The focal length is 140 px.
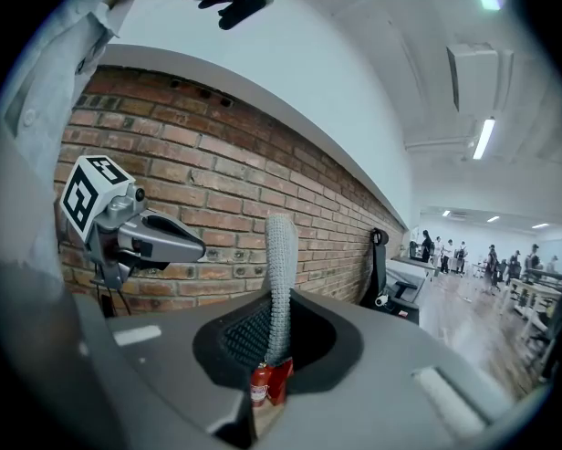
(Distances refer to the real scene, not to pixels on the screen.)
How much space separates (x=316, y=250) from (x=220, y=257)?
503 millimetres

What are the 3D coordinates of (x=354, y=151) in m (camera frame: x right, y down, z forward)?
(0.383, -0.383, 0.616)

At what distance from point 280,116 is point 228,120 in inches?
7.46

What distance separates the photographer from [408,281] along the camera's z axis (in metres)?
1.173

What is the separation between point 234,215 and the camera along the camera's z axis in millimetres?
463

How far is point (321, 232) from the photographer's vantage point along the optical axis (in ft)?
2.483

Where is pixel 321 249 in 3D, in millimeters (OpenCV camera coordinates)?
(236, 144, 774)

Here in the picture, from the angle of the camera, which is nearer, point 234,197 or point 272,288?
point 272,288

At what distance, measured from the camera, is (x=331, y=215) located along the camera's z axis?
798mm

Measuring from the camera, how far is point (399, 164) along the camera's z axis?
1.448 m

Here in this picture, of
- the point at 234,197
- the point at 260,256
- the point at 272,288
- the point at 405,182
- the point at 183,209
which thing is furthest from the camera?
the point at 405,182

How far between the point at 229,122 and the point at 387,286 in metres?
2.054

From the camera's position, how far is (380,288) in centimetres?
107.4

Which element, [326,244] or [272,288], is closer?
[272,288]

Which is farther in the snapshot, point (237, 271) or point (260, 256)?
point (260, 256)

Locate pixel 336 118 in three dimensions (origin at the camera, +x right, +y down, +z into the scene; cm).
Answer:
(24.4, -47.8, 49.6)

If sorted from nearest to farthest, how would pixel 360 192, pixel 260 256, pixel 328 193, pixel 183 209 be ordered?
pixel 183 209 < pixel 260 256 < pixel 328 193 < pixel 360 192

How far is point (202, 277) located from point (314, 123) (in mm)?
673

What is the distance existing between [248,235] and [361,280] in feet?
4.532

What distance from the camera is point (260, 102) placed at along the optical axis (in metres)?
0.369

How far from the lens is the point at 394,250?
7.866ft

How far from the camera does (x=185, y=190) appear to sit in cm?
36.4

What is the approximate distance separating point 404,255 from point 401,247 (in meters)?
0.309
